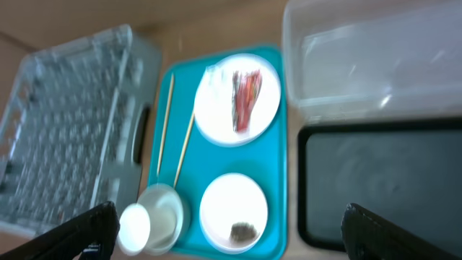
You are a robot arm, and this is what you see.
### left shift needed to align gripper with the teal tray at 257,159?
no

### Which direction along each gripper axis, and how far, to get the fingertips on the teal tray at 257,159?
Measured from the fingertips in the end effector's frame, the teal tray at 257,159 lies 0.051 metres right, 0.163 metres down and 0.306 metres forward.

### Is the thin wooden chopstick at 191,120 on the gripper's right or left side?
From what I can see, left.

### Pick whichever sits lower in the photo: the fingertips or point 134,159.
The fingertips are lower in the photo.

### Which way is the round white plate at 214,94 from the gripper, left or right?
For the round white plate at 214,94, it's left.

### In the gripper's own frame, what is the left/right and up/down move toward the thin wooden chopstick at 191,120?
It's 0.087 metres left and 0.130 metres down.

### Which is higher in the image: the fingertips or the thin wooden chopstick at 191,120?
The thin wooden chopstick at 191,120 is higher in the image.

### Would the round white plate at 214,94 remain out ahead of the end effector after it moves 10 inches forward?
yes

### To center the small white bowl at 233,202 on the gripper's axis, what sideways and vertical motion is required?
The sideways and vertical offset from the gripper's axis to the small white bowl at 233,202 is 0.006 metres right and 0.225 metres down.

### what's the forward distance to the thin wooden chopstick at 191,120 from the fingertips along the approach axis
About 0.415 metres along the axis.

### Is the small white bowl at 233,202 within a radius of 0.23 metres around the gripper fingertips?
no

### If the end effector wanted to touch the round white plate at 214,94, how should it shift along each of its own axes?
You'd move 0.036 metres left, 0.072 metres down and 0.425 metres forward.

